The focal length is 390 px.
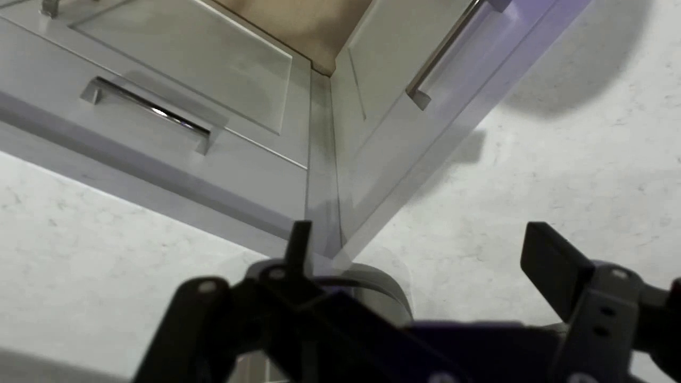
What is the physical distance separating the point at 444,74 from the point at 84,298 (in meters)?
0.460

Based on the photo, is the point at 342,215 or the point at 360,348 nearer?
the point at 360,348

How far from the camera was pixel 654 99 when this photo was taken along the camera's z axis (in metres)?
0.325

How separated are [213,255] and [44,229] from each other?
0.151 meters

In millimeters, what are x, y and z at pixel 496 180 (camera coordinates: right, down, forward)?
(142, -11, 363)

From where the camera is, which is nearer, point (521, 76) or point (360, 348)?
point (360, 348)

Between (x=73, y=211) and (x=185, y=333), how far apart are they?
0.333m

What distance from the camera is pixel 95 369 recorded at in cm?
49.2

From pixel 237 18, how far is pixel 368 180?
2.517ft

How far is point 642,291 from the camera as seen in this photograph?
110 mm

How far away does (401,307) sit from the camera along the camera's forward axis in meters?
0.385

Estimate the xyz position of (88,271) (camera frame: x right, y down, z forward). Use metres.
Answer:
(-0.257, 0.079, 0.395)

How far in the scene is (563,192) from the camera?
376 millimetres

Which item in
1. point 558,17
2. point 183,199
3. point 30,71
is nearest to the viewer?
point 558,17

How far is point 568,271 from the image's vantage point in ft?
0.419

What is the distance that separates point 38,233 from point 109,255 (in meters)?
0.062

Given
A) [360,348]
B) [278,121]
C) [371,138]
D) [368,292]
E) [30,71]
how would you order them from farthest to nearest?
[278,121] → [371,138] → [30,71] → [368,292] → [360,348]

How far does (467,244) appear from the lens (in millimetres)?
408

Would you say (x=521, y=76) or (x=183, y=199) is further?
(x=183, y=199)

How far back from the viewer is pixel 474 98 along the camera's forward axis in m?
0.345

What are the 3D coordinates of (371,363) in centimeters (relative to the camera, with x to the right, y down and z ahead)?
(0.5, 3.3, 7.5)

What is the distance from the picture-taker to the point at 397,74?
2.021ft

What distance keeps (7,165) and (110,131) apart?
0.119m
